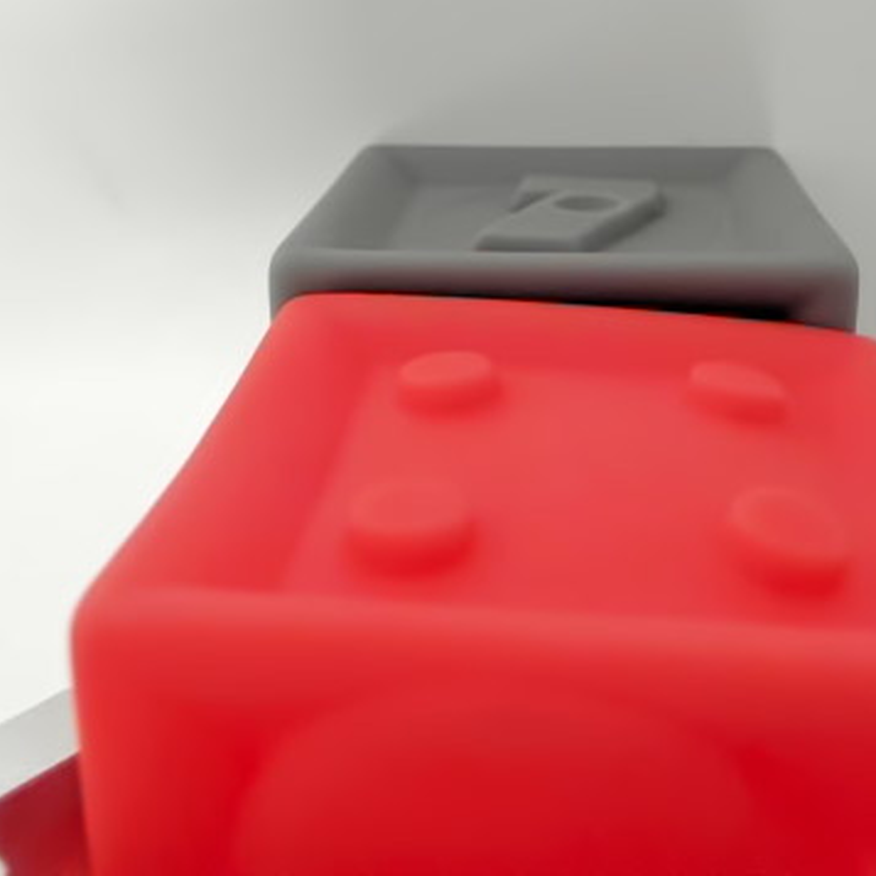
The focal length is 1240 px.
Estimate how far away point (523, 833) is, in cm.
7.0
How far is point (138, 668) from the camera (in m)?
0.066
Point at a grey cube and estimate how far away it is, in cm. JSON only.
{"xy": [631, 226], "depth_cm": 13.4}
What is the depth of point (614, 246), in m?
0.128
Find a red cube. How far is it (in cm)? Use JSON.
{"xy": [506, 587], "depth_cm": 7.0}
